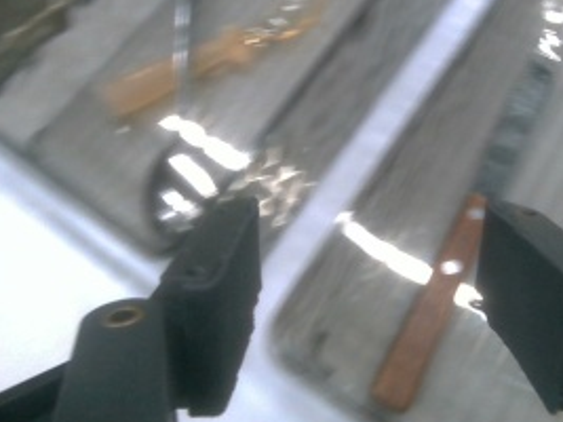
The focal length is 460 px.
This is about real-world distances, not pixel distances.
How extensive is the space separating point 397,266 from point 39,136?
0.206 m

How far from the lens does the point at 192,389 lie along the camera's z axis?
0.072 meters

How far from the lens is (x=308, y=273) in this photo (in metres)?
0.212

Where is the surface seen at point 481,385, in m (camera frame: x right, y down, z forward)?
(0.083, 0.072, 0.182)

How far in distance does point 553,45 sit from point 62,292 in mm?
279

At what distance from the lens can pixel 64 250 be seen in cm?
23.9

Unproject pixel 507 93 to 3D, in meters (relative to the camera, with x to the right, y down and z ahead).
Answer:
(0.115, -0.060, 0.222)

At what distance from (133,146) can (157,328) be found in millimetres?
200

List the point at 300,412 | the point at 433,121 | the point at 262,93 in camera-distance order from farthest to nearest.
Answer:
the point at 262,93, the point at 433,121, the point at 300,412

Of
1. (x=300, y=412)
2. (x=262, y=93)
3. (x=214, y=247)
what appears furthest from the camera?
(x=262, y=93)

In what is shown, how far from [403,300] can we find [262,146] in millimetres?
104

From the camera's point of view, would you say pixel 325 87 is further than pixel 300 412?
Yes

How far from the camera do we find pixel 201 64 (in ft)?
0.821

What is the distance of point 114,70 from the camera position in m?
0.271

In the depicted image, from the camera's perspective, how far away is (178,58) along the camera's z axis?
0.817ft

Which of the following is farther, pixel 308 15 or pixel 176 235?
pixel 308 15

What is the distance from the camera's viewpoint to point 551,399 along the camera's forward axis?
0.072m

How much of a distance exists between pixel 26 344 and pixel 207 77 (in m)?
0.160

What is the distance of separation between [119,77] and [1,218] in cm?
9.6

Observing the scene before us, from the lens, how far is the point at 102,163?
0.251m

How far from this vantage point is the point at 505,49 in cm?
23.1

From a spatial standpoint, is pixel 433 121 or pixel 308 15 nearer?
pixel 433 121

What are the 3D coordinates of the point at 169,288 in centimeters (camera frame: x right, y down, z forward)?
(-1.7, 1.2, 7.2)
